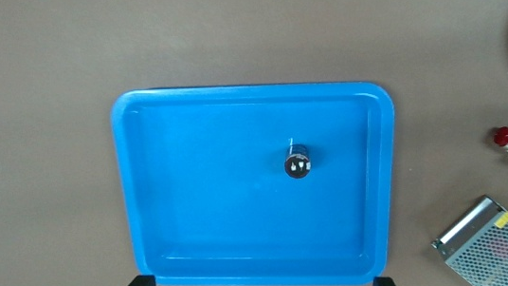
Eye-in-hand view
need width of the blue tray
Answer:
33.2 centimetres
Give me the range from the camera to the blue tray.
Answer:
49.7 centimetres
